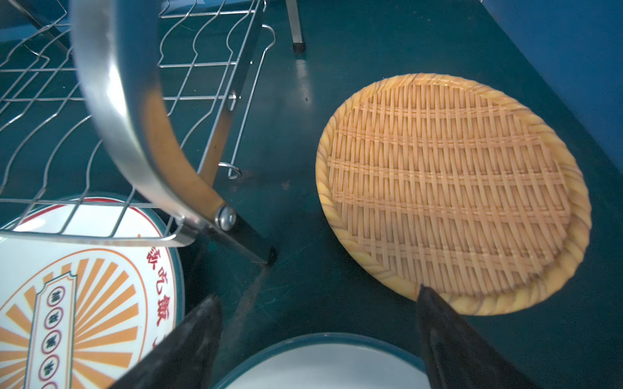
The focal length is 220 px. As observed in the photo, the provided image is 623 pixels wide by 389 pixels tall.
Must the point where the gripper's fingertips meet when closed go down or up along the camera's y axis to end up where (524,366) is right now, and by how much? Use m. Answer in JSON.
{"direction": "down", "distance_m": 0.050}

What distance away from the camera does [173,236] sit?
0.09 m

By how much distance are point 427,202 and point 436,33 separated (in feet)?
0.69

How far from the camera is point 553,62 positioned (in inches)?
9.25

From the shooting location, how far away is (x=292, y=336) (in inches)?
5.46

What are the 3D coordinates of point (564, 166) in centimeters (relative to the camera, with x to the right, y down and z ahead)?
(18.0, -0.7, 15.6)

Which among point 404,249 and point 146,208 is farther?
point 146,208

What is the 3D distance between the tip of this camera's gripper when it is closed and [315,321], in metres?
0.06

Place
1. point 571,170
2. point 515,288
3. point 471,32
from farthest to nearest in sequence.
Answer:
point 471,32
point 571,170
point 515,288

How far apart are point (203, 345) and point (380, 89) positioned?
203 mm

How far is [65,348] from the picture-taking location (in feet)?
0.48

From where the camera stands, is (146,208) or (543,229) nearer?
(543,229)

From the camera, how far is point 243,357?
5.36 inches

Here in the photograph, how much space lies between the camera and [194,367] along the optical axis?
77 mm

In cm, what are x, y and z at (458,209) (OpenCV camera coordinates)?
(10.1, 2.1, 15.3)

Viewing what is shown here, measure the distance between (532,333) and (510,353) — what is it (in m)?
0.02

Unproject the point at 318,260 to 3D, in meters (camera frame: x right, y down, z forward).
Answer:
(0.004, 0.056, 0.158)

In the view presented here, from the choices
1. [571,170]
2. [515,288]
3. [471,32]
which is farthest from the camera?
[471,32]

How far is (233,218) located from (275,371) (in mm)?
88

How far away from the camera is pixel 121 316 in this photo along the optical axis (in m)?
0.15

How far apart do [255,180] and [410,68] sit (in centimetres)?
19.5

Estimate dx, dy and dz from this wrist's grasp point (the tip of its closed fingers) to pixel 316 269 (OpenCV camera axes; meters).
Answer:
(0.004, 0.011, 0.061)

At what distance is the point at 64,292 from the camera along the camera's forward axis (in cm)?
16.1

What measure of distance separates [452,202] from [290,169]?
0.13m

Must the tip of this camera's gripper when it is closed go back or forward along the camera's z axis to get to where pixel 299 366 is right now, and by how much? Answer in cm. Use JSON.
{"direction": "forward", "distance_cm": 2.6}

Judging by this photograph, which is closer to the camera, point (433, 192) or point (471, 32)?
point (433, 192)

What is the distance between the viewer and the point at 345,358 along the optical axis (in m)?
0.12
